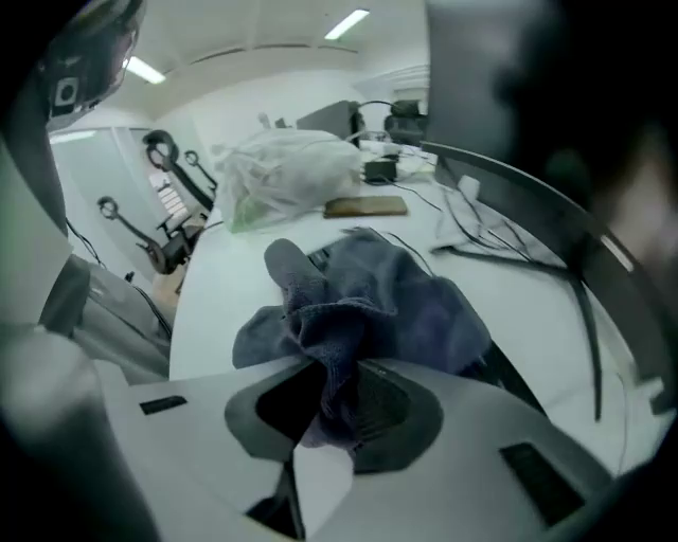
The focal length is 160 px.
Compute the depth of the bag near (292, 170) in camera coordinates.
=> Roughly 10.0 inches.
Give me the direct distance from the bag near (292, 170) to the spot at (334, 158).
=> Roughly 3.3 inches.
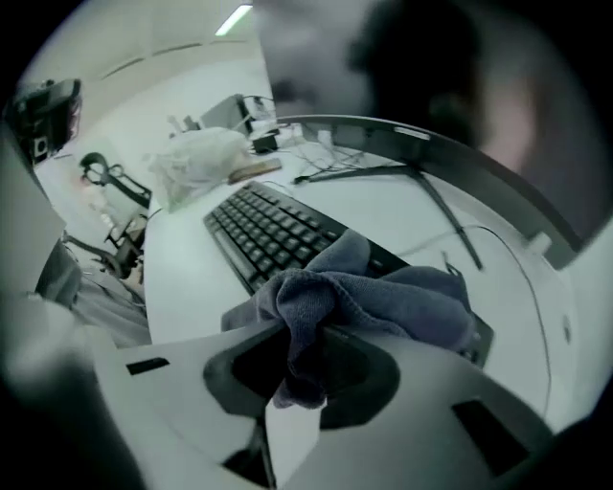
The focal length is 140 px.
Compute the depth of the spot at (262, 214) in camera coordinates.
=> Roughly 8.1 inches.
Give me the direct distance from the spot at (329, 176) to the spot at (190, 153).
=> Roughly 14.2 inches.
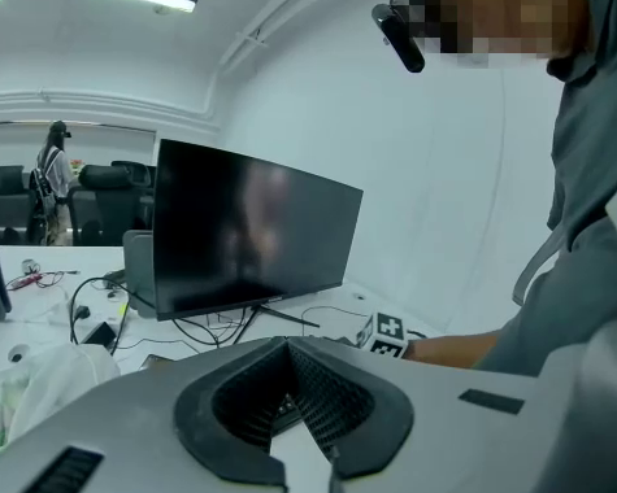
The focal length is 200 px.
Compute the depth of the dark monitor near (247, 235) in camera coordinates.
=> Roughly 16.8 inches.
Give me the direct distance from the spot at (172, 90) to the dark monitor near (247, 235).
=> Roughly 123.2 inches.
